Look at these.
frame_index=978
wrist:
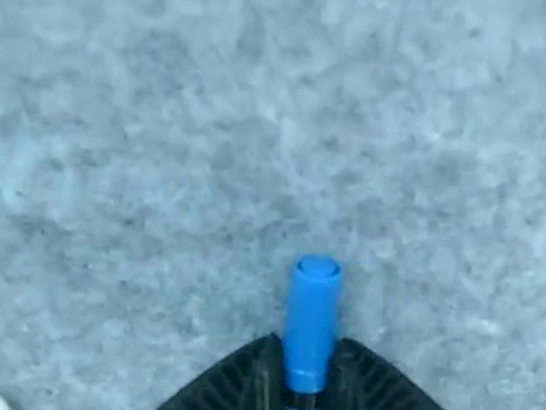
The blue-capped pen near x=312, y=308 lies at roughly 104 millimetres from the camera.
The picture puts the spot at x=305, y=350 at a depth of 106 millimetres.
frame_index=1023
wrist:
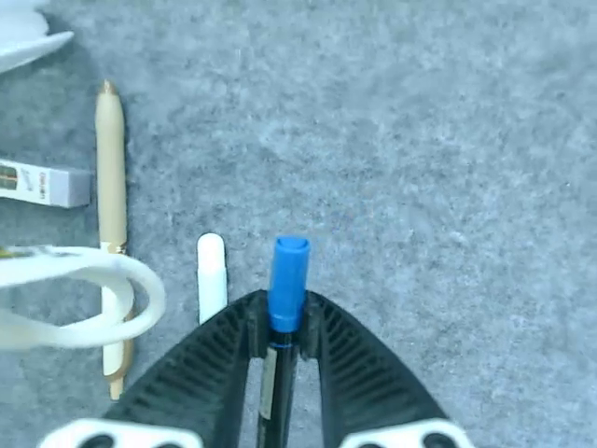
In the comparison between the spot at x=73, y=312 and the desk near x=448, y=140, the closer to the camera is the desk near x=448, y=140.
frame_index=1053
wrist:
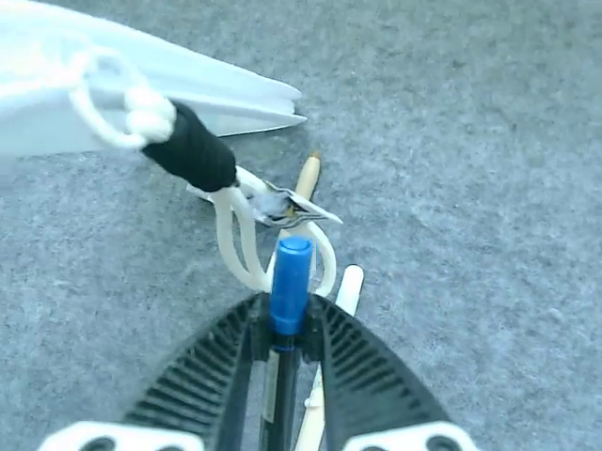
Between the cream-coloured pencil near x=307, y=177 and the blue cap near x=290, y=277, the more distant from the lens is the cream-coloured pencil.
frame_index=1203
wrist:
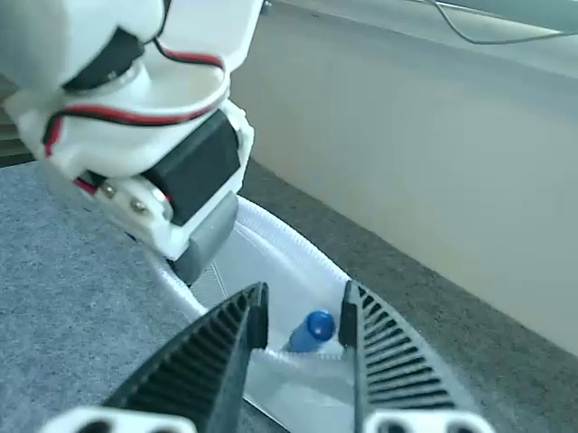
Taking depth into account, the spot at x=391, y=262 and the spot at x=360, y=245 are 42 millimetres apart.
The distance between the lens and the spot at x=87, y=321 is 341 millimetres.
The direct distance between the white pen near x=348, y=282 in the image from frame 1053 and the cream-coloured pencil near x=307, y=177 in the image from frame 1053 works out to 69 millimetres.
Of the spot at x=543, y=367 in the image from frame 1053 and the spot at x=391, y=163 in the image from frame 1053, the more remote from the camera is the spot at x=391, y=163 in the image from frame 1053.
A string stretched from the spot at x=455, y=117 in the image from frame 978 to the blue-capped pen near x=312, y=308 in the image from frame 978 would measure 42 millimetres.
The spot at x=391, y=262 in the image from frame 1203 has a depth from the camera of 476 millimetres.
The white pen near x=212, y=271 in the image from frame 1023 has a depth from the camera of 180 millimetres.
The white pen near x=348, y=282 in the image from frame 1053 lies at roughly 238 millimetres from the camera.
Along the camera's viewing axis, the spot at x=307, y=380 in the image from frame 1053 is 241 millimetres out.
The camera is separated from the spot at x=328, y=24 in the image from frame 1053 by 286 millimetres.
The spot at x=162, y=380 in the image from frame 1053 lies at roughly 89 millimetres from the camera.
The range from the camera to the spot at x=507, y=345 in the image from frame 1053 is 217 millimetres.
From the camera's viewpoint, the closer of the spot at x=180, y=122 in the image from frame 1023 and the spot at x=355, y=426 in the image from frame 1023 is the spot at x=355, y=426 in the image from frame 1023.
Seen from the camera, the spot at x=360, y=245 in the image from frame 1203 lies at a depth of 495 millimetres.
